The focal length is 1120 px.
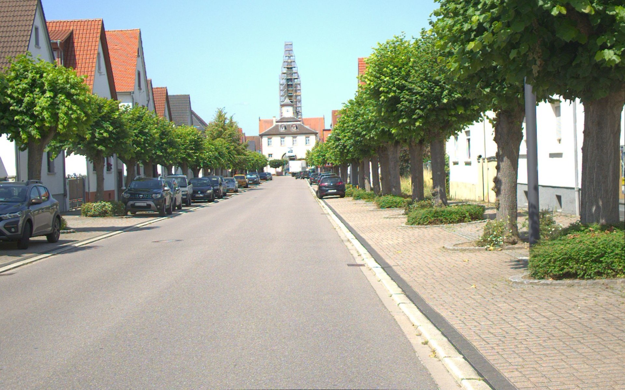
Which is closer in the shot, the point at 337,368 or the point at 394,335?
the point at 337,368

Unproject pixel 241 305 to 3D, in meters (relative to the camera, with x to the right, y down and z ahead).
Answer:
(-0.79, 1.30, 12.71)

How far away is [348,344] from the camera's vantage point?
9.99 m

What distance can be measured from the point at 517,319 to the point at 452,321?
680mm

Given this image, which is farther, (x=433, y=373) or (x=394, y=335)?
(x=394, y=335)

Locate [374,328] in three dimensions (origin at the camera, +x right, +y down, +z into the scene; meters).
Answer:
(0.64, 1.35, 11.07)

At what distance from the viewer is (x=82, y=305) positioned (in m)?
13.4

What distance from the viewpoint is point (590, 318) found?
423 inches

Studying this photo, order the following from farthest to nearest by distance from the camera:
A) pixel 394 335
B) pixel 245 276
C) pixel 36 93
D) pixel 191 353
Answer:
1. pixel 36 93
2. pixel 245 276
3. pixel 394 335
4. pixel 191 353

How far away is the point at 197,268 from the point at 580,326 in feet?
27.9

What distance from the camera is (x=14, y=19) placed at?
4675 centimetres

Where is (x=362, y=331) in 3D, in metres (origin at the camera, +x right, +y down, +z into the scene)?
(0.50, 1.35, 10.71)

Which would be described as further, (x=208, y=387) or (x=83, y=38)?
(x=83, y=38)

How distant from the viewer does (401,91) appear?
28.2 m

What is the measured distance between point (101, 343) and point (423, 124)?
19.8 metres

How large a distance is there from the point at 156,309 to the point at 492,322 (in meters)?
3.88

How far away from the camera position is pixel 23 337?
10.5 metres

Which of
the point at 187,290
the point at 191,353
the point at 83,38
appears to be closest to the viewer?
the point at 191,353

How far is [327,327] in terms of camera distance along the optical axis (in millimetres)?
11087

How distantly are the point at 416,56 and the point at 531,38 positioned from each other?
1517 centimetres

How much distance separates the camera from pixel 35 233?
25384 millimetres

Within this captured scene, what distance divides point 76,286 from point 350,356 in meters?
7.42

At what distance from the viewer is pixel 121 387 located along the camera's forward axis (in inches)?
316
